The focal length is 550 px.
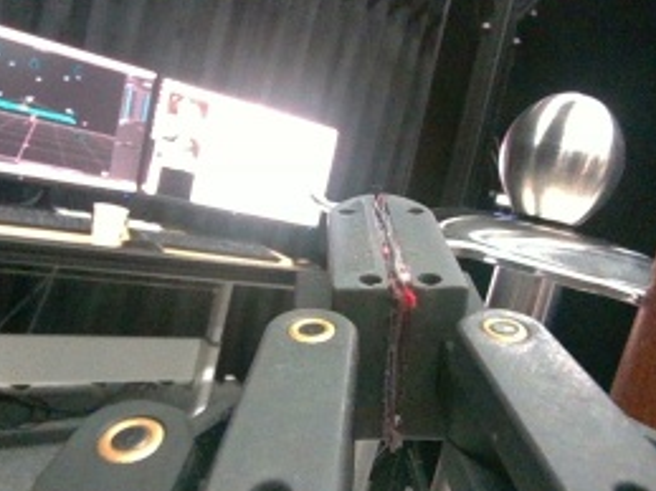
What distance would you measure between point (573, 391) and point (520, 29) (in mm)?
1679

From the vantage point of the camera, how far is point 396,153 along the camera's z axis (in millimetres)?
2561

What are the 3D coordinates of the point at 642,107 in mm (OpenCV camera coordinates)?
(728, -321, 1262)

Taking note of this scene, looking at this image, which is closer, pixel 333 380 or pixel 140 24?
pixel 333 380

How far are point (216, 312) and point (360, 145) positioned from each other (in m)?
1.066

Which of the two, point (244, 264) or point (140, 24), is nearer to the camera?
point (244, 264)

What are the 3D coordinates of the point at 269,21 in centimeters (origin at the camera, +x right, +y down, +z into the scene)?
(-22.5, -86.2, 207.9)

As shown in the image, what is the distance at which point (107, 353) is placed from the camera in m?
1.638

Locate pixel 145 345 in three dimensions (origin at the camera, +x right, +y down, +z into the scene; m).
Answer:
(-0.562, 0.307, 1.699)

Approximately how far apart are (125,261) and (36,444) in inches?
40.36

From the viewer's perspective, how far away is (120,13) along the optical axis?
1.781 m

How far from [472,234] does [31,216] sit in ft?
4.457

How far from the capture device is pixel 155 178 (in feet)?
5.150

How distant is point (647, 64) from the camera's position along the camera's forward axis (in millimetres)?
1261

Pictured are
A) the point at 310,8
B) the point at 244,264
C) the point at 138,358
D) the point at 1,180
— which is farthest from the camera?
the point at 310,8

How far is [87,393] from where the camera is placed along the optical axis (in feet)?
6.803

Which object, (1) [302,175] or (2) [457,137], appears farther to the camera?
(1) [302,175]

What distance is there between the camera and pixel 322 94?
227.5 centimetres

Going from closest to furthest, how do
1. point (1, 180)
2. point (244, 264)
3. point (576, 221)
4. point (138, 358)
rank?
point (576, 221)
point (244, 264)
point (1, 180)
point (138, 358)

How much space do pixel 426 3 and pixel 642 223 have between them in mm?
1662

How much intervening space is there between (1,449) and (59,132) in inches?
38.53

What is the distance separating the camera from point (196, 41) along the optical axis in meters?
1.939

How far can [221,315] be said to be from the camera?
176.0 cm
